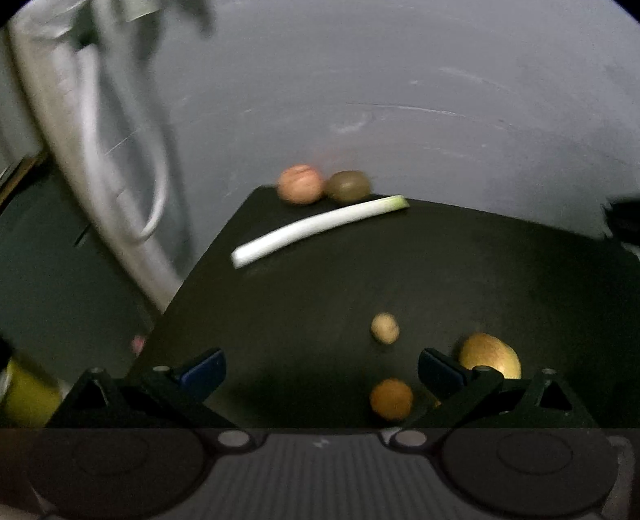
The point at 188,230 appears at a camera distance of 653 mm.
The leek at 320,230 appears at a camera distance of 404 mm.
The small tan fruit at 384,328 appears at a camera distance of 286 mm.
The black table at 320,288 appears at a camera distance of 352 mm.
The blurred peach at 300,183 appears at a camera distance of 422 mm.
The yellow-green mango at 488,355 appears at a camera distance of 216 mm.
